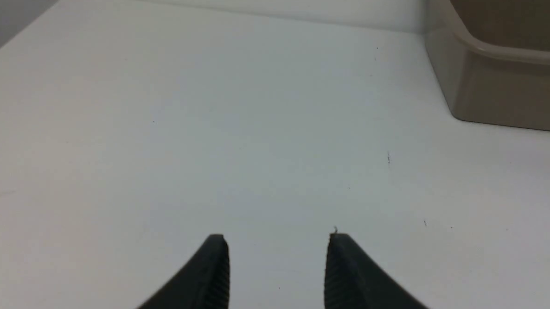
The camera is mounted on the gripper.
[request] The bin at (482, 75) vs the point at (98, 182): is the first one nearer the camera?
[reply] Nope
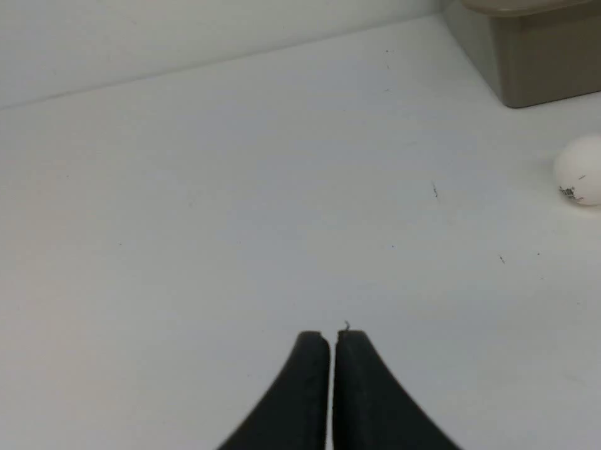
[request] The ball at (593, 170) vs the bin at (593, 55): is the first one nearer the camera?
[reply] Yep
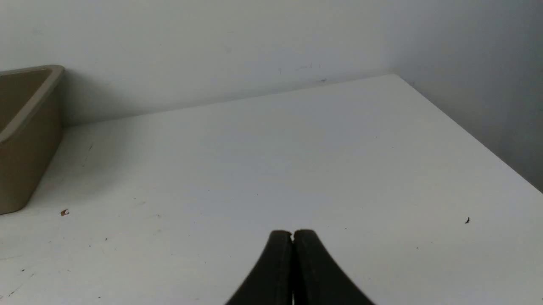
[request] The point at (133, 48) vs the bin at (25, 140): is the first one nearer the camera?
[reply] Nope
